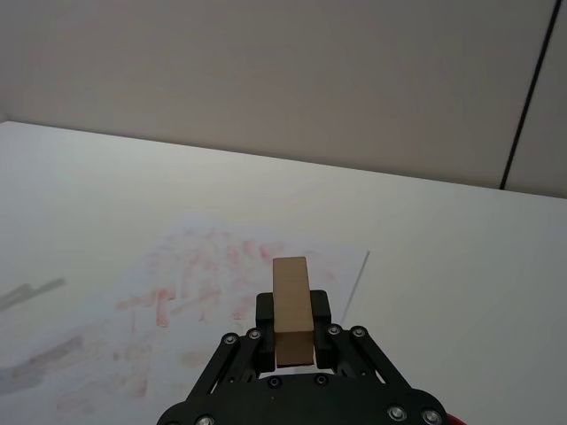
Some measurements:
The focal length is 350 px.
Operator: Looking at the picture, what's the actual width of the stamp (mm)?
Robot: That'd be about 18 mm.
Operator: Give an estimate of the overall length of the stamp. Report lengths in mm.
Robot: close to 53 mm
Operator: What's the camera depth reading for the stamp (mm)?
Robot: 166 mm or so.
